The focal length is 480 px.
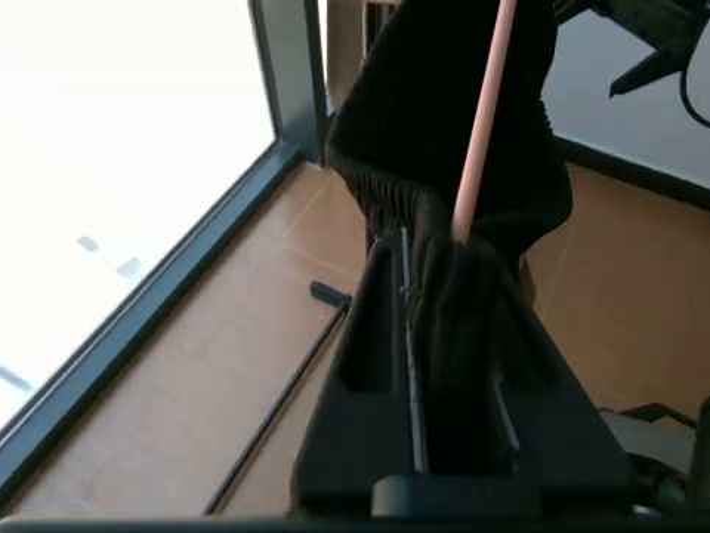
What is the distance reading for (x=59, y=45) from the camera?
109.6 centimetres

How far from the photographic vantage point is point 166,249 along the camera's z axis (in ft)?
5.205

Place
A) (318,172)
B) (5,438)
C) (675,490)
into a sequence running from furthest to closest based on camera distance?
(318,172) > (5,438) > (675,490)

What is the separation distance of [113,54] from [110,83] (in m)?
0.070

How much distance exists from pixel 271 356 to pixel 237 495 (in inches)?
14.49

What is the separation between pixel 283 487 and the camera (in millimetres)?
1186

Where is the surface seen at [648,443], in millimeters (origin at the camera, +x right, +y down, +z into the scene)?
(588, 356, 910)

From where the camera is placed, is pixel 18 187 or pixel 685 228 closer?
pixel 18 187

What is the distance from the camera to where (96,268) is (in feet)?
4.621

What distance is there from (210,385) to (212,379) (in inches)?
0.66

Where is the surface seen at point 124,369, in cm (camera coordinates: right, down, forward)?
(-64.3, 29.0, 140.6)

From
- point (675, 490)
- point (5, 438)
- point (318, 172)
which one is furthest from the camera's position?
point (318, 172)

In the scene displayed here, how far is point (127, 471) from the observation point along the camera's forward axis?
1.246m

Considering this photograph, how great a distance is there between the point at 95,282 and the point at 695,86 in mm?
1837

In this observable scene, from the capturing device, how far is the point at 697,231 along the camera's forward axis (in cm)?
154.5

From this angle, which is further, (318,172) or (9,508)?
(318,172)

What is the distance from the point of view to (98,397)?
1.363 meters

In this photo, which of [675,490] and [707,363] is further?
[707,363]

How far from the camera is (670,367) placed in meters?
1.288

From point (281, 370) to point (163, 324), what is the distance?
1.306 feet

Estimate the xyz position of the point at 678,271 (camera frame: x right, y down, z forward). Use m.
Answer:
(1.044, 0.017, 1.461)

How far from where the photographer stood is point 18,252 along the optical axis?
1.208m

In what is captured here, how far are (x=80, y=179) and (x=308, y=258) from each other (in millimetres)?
654
